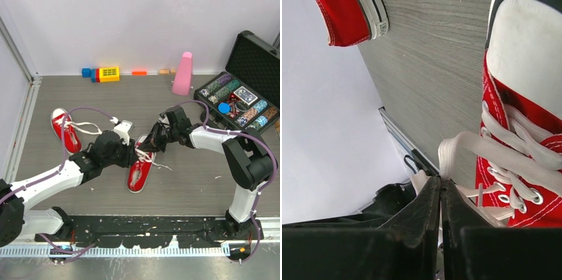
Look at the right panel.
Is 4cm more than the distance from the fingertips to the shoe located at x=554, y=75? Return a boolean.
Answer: false
